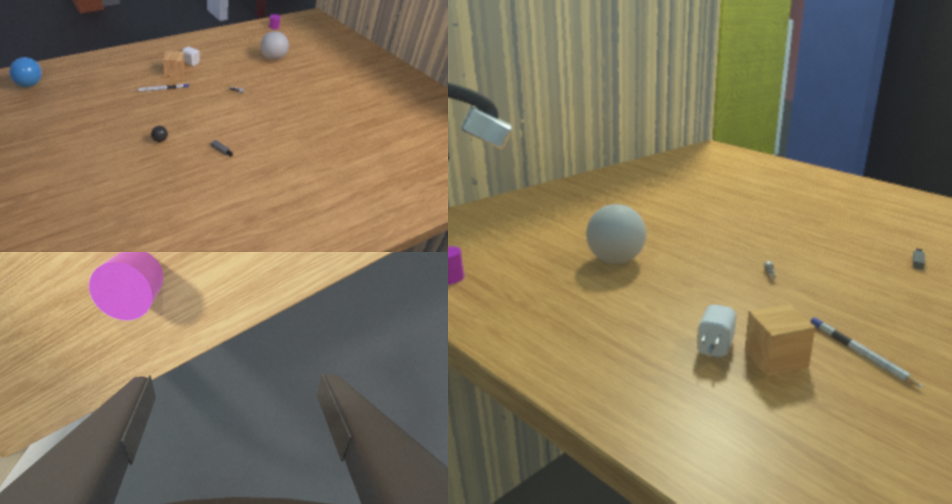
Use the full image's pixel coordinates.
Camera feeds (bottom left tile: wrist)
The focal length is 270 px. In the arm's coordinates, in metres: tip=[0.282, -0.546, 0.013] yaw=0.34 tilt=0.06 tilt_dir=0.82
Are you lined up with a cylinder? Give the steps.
Cylinder: pixel (126, 284)
Where the gripper would land: (229, 302)
Gap right in the image ≈ -0.052 m
Gap up in the image ≈ 0.024 m
Image right, in the arm's axes = (cos(yaw), sin(yaw)) = (cos(0.34), sin(0.34)) = (0.943, 0.333)
Image up, in the arm's axes = (-sin(yaw), cos(yaw)) = (-0.333, 0.943)
Move = gap right × image right + gap up × image up = -0.052 × (0.943, 0.333) + 0.024 × (-0.333, 0.943) = (-0.057, 0.005) m
New position = tip + move = (0.282, -0.546) + (-0.057, 0.005) = (0.225, -0.541) m
Length of the move = √((-0.057)² + 0.005²) = 0.057 m
Lined up (within 0.02 m)? 0.057 ≥ 0.02, so no
